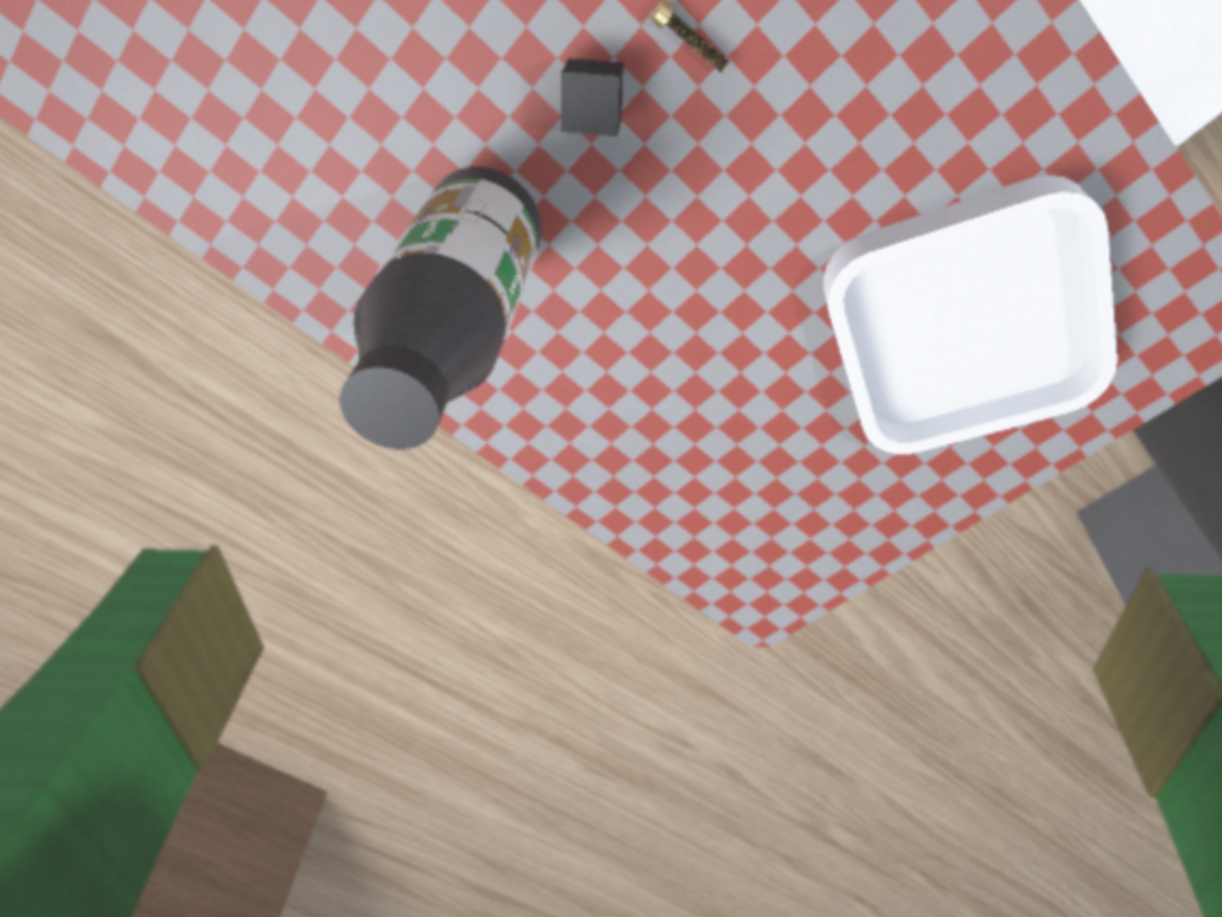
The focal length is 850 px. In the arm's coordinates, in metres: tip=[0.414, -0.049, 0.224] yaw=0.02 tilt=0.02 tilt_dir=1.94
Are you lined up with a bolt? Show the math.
Bolt: at (687, 35)
Spot straight below the gripper: (694, 44)
Error right in the picture ≈ -0.003 m
Error up in the picture ≈ 0.003 m
Picture right, in the arm's axes = (cos(yaw), sin(yaw)) = (cos(0.02), sin(0.02)) = (1.000, 0.020)
Picture up, in the arm's axes = (-sin(yaw), cos(yaw)) = (-0.020, 1.000)
Move = error right * picture right + error up * picture up = -0.003 * (1.000, 0.020) + 0.003 * (-0.020, 1.000) = (-0.003, 0.003) m
New position = tip + move = (0.414, -0.049) + (-0.003, 0.003) = (0.411, -0.046) m
Length of the move = sqrt((-0.003)^2 + 0.003^2) = 0.004 m
Lined up (within 0.02 m)? 0.004 < 0.02, so yes
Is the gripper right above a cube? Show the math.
Cube: at (591, 97)
Spot straight below the gripper: (694, 44)
Error right in the picture ≈ -0.038 m
Error up in the picture ≈ -0.016 m
Picture right, in the arm's axes = (cos(yaw), sin(yaw)) = (cos(0.02), sin(0.02)) = (1.000, 0.020)
Picture up, in the arm's axes = (-sin(yaw), cos(yaw)) = (-0.020, 1.000)
Move = error right * picture right + error up * picture up = -0.038 * (1.000, 0.020) + (-0.016) * (-0.020, 1.000) = (-0.038, -0.017) m
New position = tip + move = (0.414, -0.049) + (-0.038, -0.017) = (0.376, -0.066) m
Length of the move = sqrt((-0.038)^2 + (-0.017)^2) = 0.042 m
Lined up (within 0.02 m)? 0.042 >= 0.02, so no
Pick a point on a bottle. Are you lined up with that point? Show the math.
Bottle: at (440, 306)
Spot straight below the gripper: (694, 44)
Error right in the picture ≈ -0.079 m
Error up in the picture ≈ -0.057 m
Picture right, in the arm's axes = (cos(yaw), sin(yaw)) = (cos(0.02), sin(0.02)) = (1.000, 0.020)
Picture up, in the arm's axes = (-sin(yaw), cos(yaw)) = (-0.020, 1.000)
Move = error right * picture right + error up * picture up = -0.079 * (1.000, 0.020) + (-0.057) * (-0.020, 1.000) = (-0.078, -0.059) m
New position = tip + move = (0.414, -0.049) + (-0.078, -0.059) = (0.336, -0.108) m
Length of the move = sqrt((-0.078)^2 + (-0.059)^2) = 0.098 m
Lined up (within 0.02 m)? 0.098 >= 0.02, so no
